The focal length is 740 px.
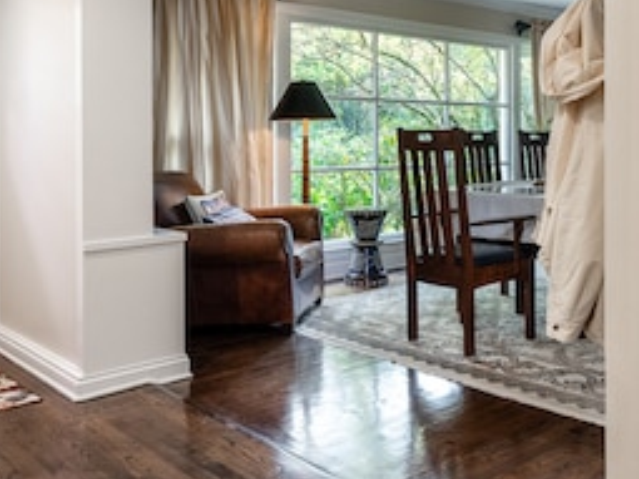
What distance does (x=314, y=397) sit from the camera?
3.31 metres

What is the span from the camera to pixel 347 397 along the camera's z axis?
328 centimetres

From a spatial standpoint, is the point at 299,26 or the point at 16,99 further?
the point at 299,26

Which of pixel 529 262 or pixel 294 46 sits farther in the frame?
pixel 294 46

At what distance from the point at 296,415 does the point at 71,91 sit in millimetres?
1658

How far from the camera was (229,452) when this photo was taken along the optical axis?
283cm

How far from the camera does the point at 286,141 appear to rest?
18.8 feet

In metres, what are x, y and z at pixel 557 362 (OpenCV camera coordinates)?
(1.12, 0.58, 3.43)

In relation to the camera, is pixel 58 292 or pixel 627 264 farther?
pixel 58 292

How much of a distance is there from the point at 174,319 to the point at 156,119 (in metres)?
1.80

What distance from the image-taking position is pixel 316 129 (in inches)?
232

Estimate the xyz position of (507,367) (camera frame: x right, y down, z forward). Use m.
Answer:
(0.88, 0.59, 3.43)

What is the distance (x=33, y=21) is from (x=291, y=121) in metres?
2.15

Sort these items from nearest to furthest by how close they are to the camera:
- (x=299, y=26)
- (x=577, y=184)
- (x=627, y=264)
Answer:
(x=627, y=264) → (x=577, y=184) → (x=299, y=26)

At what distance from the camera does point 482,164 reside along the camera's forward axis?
198 inches

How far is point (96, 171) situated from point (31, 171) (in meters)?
0.65

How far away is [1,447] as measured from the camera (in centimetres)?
308

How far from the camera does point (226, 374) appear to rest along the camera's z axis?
3.73 metres

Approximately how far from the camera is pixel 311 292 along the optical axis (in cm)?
482

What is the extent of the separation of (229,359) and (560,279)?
2.50 metres

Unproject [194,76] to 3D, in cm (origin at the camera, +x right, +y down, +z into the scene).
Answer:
(-78, -110, 519)

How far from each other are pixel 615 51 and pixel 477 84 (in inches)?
225

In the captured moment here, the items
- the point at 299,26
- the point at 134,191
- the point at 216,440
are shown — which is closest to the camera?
the point at 216,440
